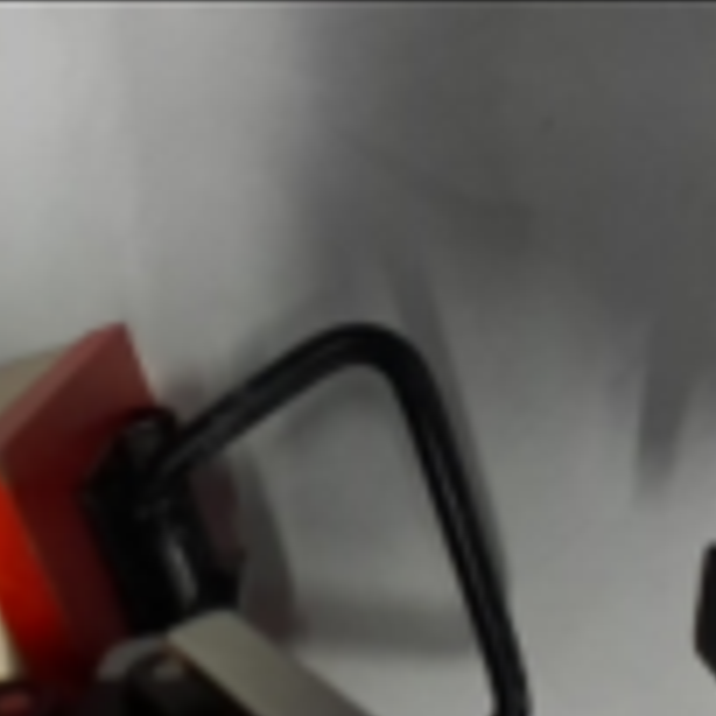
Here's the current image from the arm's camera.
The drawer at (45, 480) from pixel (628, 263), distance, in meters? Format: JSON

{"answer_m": 0.125}

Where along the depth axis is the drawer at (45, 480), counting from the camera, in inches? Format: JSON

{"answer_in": 5.0}

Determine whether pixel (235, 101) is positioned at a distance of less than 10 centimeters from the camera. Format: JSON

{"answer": false}

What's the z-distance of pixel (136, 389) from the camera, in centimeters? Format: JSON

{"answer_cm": 18.6}

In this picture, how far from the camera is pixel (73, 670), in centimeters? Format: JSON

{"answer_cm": 12.1}

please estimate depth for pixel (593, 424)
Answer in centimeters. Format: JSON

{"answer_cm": 19.2}

